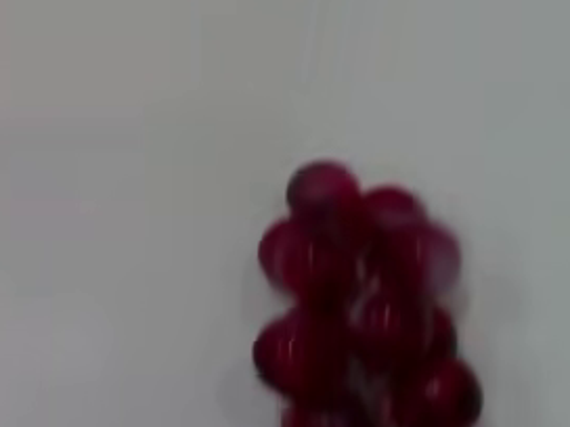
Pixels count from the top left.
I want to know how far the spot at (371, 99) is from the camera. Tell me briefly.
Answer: From the viewpoint of this photo, the spot at (371, 99) is 348 mm away.
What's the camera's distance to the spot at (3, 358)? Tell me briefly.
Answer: From the viewpoint of this photo, the spot at (3, 358) is 314 mm away.
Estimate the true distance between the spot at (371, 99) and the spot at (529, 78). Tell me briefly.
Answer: As the crow flies, the spot at (371, 99) to the spot at (529, 78) is 41 mm.
